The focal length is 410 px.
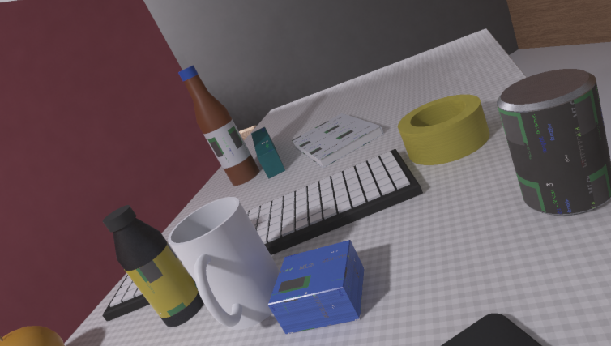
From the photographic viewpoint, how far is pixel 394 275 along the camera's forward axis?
15.16 inches

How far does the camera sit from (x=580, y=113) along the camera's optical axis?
1.018ft

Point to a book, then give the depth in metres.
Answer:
(336, 138), 0.737 metres

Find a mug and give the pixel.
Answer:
(227, 262)

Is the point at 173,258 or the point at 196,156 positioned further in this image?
the point at 196,156

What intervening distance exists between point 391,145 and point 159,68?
83.7cm

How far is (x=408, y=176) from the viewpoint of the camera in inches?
20.05

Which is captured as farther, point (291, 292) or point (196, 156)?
point (196, 156)

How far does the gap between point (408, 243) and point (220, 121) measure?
17.85 inches

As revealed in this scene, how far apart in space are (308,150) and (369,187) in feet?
0.811

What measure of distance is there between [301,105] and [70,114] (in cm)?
56.1

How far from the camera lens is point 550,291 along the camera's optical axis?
0.297 m

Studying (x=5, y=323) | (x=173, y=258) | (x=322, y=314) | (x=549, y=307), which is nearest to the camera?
(x=549, y=307)

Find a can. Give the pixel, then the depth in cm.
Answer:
[558, 142], 32.1 cm

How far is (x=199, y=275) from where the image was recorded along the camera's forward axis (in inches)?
14.06

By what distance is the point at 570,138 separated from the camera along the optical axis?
318 mm

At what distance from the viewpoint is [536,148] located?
0.333 metres

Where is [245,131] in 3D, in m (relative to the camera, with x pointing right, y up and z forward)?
(-0.251, 0.172, 1.727)

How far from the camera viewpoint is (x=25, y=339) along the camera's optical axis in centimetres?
45.3

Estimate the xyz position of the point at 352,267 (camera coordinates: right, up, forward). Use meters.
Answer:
(0.043, -0.087, 0.380)
